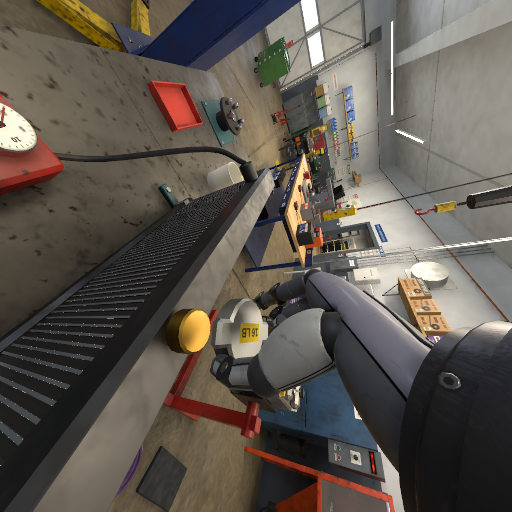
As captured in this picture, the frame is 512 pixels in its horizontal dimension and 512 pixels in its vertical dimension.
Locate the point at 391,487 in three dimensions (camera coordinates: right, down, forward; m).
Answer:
(1.447, 2.472, 1.982)

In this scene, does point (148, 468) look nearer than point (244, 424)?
No

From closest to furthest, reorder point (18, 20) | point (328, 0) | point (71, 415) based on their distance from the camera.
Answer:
point (71, 415) → point (18, 20) → point (328, 0)

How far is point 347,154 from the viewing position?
8.273 metres

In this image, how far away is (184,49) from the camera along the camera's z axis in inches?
51.51

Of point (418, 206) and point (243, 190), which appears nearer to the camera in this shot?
point (243, 190)

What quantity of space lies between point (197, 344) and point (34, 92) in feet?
1.953

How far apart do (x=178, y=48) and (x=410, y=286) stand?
4.260 meters

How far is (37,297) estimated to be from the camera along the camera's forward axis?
333 mm

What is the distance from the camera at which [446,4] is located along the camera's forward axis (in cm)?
362.5

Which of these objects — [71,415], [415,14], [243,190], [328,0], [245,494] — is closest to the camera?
[71,415]

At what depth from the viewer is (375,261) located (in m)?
4.333

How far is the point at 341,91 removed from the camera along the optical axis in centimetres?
706.8

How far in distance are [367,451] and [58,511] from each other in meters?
2.696

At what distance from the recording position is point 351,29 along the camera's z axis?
6.118 meters

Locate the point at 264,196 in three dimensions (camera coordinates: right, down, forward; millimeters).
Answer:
(20, -143, 446)

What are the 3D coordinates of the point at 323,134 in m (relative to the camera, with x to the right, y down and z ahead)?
(2.924, -5.263, 8.039)

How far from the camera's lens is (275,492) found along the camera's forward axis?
2.262m

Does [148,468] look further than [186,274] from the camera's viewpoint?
Yes

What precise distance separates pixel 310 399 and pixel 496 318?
303.4 cm

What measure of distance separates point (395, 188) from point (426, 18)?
13.019 ft

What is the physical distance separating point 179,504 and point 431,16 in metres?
8.901

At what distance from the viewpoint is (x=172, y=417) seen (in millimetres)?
1461
